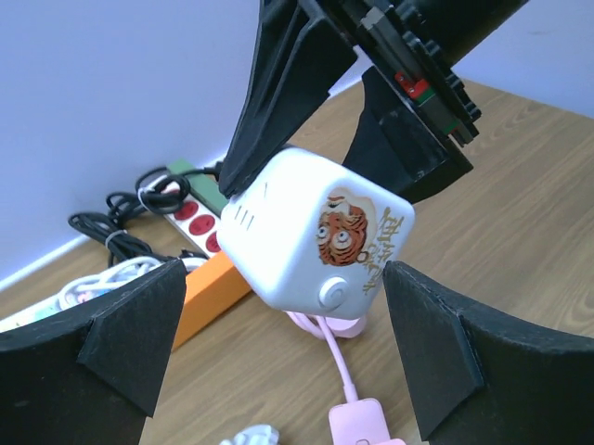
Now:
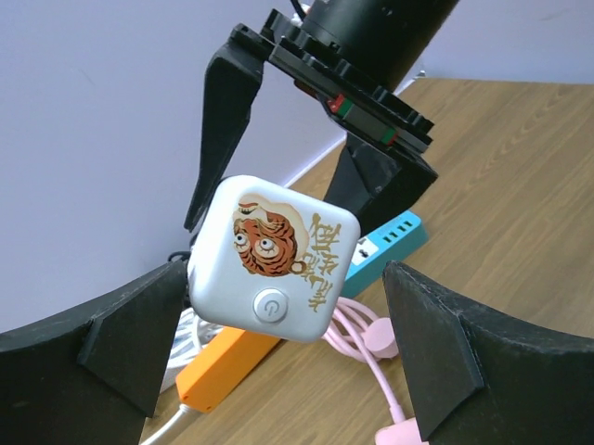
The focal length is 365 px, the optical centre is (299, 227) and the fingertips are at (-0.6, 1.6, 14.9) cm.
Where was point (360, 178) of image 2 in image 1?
[395, 155]
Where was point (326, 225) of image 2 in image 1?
[393, 218]
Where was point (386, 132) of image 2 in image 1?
[450, 124]
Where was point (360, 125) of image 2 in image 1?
[432, 115]
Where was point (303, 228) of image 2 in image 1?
[375, 221]
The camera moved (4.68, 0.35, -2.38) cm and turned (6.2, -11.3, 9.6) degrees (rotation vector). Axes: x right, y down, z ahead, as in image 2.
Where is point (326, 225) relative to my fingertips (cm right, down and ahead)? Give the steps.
Match in image 1: (393, 218)
Lens distortion: small
Corrected for the turn = (393, 218) rotated by (-6.2, 11.3, -9.6) degrees = (475, 235)
Disparity in x = 475 - 326 = 149 px
Pixels from centre = 475 - 299 = 176 px
Depth = (focal length * move right - pixels from centre * move ahead) / disparity = (365 * 4.68 - 176 * (-2.38)) / 149 = (1708.2 - (-418.88)) / 149 = 2127.08 / 149 = 14.3 cm
Right of the camera = (x - centre x) * depth / focal length = (326 - 299) * 14.3 / 365 = 1.1 cm
Down from the camera = (y - centre y) * depth / focal length = (225 - 227) * 14.3 / 365 = -0.1 cm
Offset = (right, down, depth) - fingertips = (1.1, -0.1, 14.3) - (-0.6, 1.6, 14.9) = (1.7, -1.7, -0.6) cm
Is that point where the fingertips would close? maybe
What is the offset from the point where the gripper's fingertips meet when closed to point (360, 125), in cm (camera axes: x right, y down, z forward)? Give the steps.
Match in image 1: (432, 115)
Lens distortion: small
Corrected for the turn = (432, 115) rotated by (-6.2, 11.3, -9.6) degrees = (495, 121)
Disparity in x = 495 - 360 = 135 px
Pixels from centre = 495 - 299 = 196 px
Depth = (focal length * move right - pixels from centre * move ahead) / disparity = (365 * 4.68 - 196 * (-2.38)) / 135 = (1708.2 - (-466.48)) / 135 = 2174.68 / 135 = 16.1 cm
Right of the camera = (x - centre x) * depth / focal length = (360 - 299) * 16.1 / 365 = 2.7 cm
Down from the camera = (y - centre y) * depth / focal length = (125 - 227) * 16.1 / 365 = -4.5 cm
Offset = (right, down, depth) - fingertips = (2.7, -4.5, 16.1) - (-0.6, 1.6, 14.9) = (3.3, -6.1, 1.2) cm
Is that point where the fingertips would close? no
